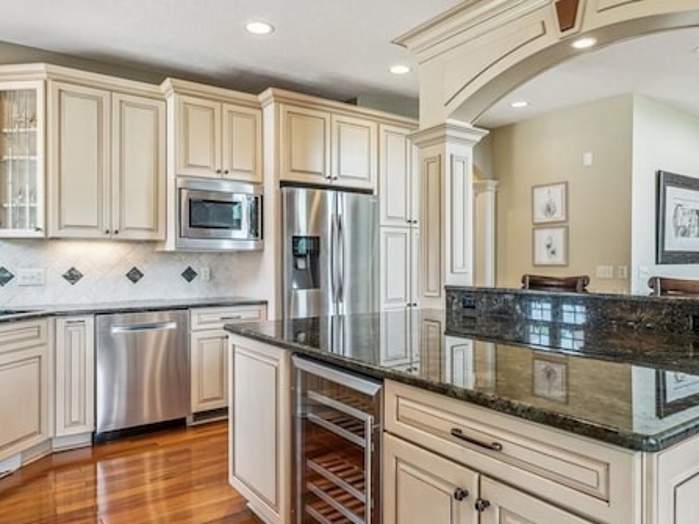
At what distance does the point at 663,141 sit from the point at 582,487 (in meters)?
4.65

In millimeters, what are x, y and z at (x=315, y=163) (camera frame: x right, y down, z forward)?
(-265, -778, 4090)

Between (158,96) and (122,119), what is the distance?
1.04 ft

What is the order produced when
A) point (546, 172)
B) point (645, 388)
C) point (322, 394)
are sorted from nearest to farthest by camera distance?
point (645, 388), point (322, 394), point (546, 172)

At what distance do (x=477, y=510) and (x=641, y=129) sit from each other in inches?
168

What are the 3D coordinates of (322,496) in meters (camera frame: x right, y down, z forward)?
(-0.10, 0.87, 1.95)

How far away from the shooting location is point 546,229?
508 cm

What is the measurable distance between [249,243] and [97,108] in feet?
4.49

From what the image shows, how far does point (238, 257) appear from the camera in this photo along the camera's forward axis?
4.39 meters

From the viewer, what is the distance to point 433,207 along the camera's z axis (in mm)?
3135

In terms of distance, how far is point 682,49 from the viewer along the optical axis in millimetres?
3420

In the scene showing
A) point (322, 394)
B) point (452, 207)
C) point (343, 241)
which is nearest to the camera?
point (322, 394)

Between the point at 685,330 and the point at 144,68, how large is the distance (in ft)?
12.7

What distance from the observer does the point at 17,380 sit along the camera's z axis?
307cm

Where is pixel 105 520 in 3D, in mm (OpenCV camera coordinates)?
(-1122, 1190, 2455)

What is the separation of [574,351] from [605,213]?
3.23 metres

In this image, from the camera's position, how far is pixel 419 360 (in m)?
1.68

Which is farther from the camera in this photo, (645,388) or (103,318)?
(103,318)

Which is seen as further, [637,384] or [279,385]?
[279,385]

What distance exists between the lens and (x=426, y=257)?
10.5ft

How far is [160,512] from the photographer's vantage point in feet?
8.28

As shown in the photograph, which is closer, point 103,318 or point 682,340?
point 682,340

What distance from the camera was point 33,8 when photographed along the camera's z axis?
2.98 meters
